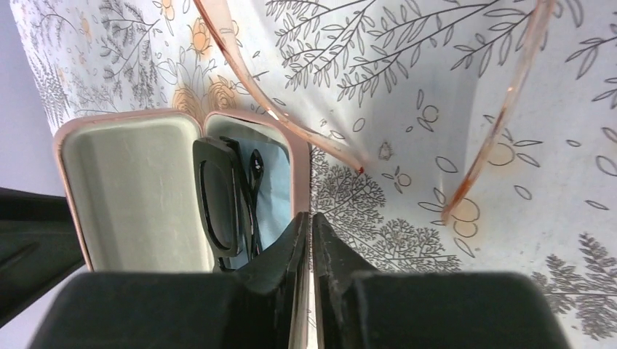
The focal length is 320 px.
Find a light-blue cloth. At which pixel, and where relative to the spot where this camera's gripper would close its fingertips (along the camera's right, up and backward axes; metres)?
[276, 197], offset (-0.018, 0.008, -0.024)

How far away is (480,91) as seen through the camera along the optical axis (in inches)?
4.00

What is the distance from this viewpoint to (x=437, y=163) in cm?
11.7

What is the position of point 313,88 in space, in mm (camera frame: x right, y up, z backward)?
(1, 41, -142)

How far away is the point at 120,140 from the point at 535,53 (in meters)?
0.18

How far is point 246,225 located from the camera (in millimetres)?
172

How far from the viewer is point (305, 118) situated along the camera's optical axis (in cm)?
15.0

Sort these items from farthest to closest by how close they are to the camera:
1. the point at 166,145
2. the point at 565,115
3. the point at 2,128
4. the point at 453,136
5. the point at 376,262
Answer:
the point at 2,128 → the point at 166,145 → the point at 376,262 → the point at 453,136 → the point at 565,115

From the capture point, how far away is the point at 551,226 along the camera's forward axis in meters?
0.10

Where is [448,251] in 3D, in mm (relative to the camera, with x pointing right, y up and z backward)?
(55, -30, -125)

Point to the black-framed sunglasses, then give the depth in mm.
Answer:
[221, 197], 168 mm

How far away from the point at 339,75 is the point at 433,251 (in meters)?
0.08

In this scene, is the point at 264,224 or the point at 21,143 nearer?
the point at 264,224

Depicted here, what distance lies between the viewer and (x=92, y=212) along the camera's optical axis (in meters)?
0.16

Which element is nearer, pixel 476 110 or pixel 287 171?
pixel 476 110

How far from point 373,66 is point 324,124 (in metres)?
0.04

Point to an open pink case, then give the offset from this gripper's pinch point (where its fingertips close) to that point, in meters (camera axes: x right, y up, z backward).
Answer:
(132, 181), offset (-0.098, 0.016, -0.022)

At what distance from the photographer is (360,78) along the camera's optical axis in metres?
0.13

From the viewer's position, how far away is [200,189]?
7.04 inches

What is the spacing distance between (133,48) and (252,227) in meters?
0.17
